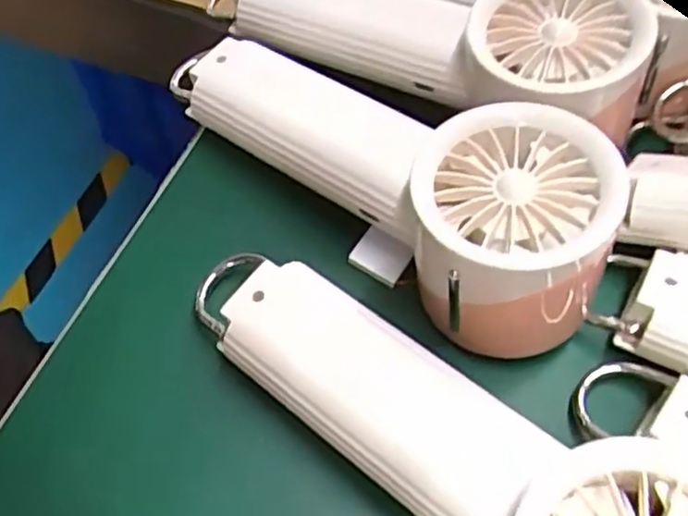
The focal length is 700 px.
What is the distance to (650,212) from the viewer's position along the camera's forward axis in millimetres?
244

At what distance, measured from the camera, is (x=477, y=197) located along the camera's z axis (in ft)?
0.700

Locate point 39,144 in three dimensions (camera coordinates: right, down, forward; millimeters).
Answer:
(-529, -197, 1214)

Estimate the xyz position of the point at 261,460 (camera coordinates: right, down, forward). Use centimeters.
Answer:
(-3.0, 7.3, 25.0)

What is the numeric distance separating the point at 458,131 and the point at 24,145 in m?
1.177

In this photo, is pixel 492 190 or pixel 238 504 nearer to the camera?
pixel 492 190

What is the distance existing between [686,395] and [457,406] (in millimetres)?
73

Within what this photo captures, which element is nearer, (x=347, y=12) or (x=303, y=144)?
(x=303, y=144)

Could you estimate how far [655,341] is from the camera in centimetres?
23.2

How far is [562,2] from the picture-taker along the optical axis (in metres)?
0.253

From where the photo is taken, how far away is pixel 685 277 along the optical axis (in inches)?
9.34

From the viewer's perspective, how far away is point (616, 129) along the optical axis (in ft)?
0.831

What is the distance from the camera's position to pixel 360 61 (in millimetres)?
289

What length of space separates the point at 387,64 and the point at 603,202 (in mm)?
117

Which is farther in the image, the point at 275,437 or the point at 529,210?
the point at 275,437

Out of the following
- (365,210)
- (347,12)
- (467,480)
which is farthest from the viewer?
(347,12)

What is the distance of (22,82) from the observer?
114.4 cm

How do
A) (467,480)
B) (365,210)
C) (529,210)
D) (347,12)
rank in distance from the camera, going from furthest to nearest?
(347,12) → (365,210) → (529,210) → (467,480)

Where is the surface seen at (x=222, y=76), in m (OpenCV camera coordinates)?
(-0.049, -0.073, 0.279)

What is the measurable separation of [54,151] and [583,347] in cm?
114.3

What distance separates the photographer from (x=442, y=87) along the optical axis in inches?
10.77

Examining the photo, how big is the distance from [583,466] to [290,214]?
0.148 metres

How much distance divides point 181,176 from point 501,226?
141 mm
